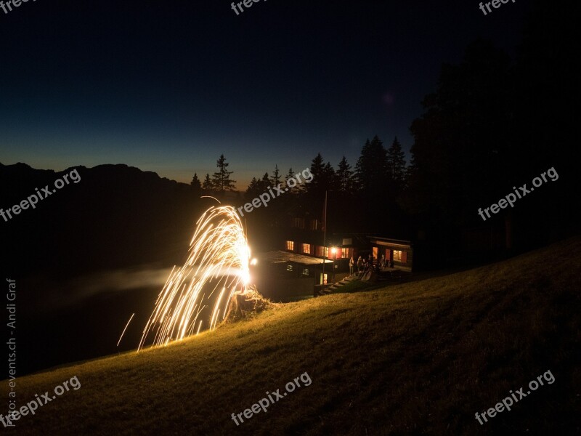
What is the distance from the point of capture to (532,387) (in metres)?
6.82

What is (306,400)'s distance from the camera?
30.8 feet

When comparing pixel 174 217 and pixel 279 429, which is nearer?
pixel 279 429

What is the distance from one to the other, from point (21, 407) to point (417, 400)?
1387cm

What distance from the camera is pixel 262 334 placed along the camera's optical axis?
16.6 meters

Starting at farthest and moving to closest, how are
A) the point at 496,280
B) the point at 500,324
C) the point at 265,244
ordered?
the point at 265,244 > the point at 496,280 > the point at 500,324

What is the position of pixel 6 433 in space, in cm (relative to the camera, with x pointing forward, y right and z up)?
(1084, -873, -661)

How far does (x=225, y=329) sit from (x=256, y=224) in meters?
53.4

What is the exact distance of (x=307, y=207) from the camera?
50.9 metres

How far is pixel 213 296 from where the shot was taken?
1528 inches

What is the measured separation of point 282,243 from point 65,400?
41.0 metres

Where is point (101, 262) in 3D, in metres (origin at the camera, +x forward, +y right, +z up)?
(61.41, -32.91, -7.77)

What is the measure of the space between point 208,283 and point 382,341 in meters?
34.5

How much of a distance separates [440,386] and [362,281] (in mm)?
22879

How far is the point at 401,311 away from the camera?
1455cm

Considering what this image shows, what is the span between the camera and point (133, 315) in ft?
121

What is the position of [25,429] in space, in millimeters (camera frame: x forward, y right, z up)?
(10859, -8144, -6513)

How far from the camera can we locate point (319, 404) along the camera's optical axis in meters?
8.98

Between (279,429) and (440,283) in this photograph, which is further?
(440,283)

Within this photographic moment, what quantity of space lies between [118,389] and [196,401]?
405cm

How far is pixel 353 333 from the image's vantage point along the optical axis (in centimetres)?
1312

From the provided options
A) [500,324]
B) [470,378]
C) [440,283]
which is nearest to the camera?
[470,378]

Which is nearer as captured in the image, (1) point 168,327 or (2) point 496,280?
(2) point 496,280
